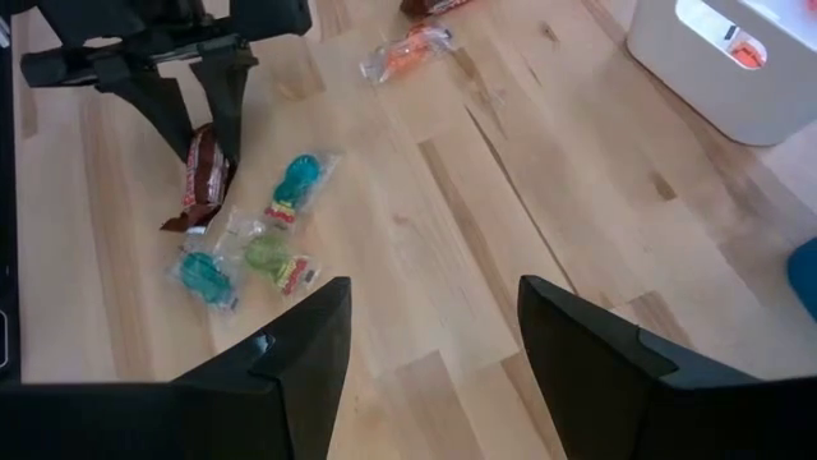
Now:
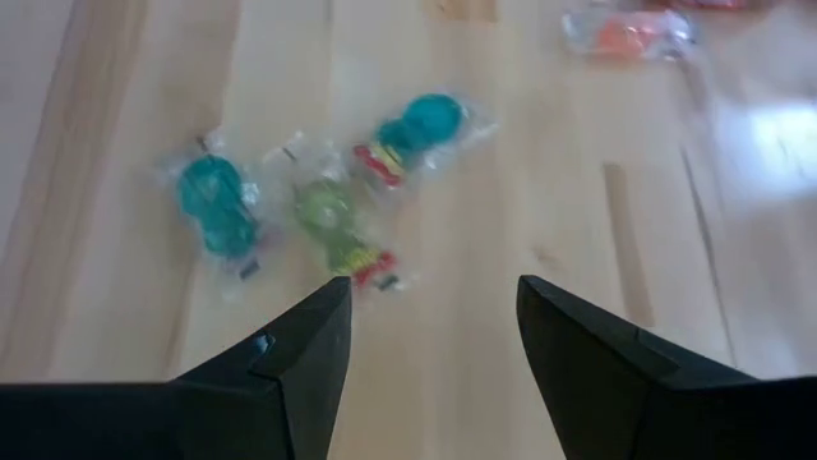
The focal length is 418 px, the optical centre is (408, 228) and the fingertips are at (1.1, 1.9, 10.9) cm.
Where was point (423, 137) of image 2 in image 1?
[300, 185]
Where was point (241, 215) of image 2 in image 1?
[218, 276]
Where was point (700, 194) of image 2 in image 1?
[486, 131]
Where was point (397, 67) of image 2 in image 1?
[273, 150]
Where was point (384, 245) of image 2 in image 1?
[297, 256]
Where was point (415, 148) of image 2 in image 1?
[298, 194]
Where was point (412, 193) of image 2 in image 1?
[306, 220]
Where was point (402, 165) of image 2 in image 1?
[293, 208]
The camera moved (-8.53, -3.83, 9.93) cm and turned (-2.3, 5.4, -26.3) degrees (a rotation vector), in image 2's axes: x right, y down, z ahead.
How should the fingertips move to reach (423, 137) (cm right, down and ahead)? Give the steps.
Match in image 1: (300, 185)
Lens distortion: small
Without the rotation = (300, 185) rotated by (2.3, -5.4, 26.3) degrees = (293, 113)
Shift in x = 293 − 423 = -130 px
Pixels from centre = 293 − 408 = -115 px
Depth = (focal length × move right − pixels from centre × move ahead) ÷ shift = (418 × (-8.53) − (-115) × 9.93) ÷ (-130) = (-3565.54 − (-1141.95)) ÷ (-130) = -2423.59 ÷ (-130) = 18.6 cm
Right of the camera = (x − centre x) × depth ÷ focal length = (423 − 408) × 18.6 ÷ 418 = 0.7 cm
Down from the camera = (y − centre y) × depth ÷ focal length = (137 − 228) × 18.6 ÷ 418 = -4.0 cm
Offset = (right, down, depth) − fingertips = (0.7, -4.0, 18.6) − (1.1, 1.9, 10.9) = (-0.4, -5.9, 7.7) cm
Between the fingers? no
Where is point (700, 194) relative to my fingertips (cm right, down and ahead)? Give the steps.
Match in image 1: (486, 131)
Lens distortion: small
Without the rotation = (486, 131) rotated by (2.3, -5.4, 26.3) degrees = (486, 151)
Shift in x = 486 − 700 = -214 px
Pixels from centre = 486 − 408 = 78 px
Depth = (focal length × move right − pixels from centre × move ahead) ÷ shift = (418 × (-8.53) − 78 × 9.93) ÷ (-214) = (-3565.54 − 774.54) ÷ (-214) = -4340.08 ÷ (-214) = 20.3 cm
Right of the camera ≈ 14.4 cm
Down from the camera ≈ -1.6 cm
Offset = (right, down, depth) − fingertips = (14.4, -1.6, 20.3) − (1.1, 1.9, 10.9) = (13.3, -3.5, 9.4) cm
Between the fingers? no
